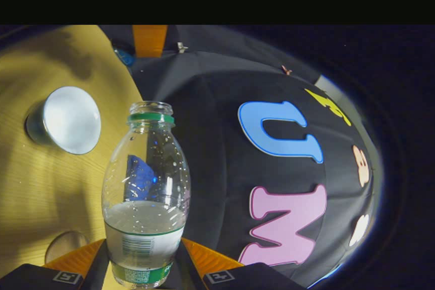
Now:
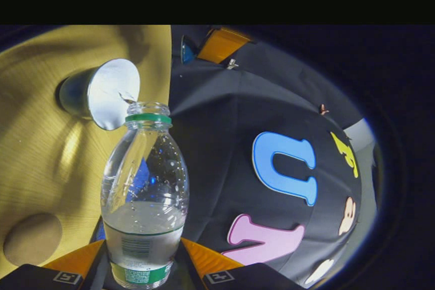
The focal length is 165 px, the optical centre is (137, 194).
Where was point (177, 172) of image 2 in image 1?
moved
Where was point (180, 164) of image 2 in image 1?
moved
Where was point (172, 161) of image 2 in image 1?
moved
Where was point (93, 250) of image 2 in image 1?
on the gripper
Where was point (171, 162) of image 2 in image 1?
moved
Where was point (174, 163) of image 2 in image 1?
moved
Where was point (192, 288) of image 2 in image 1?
on the gripper
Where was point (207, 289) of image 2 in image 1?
on the gripper
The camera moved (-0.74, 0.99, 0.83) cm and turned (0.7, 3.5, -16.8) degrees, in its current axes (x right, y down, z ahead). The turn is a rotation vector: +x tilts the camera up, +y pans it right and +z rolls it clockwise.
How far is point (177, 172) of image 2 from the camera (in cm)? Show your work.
Same point in image 1: it moved, so can't triangulate
Estimated depth ≈ 10.3 cm
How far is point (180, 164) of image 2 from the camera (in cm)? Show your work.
Same point in image 1: it moved, so can't triangulate
Estimated depth ≈ 10.5 cm
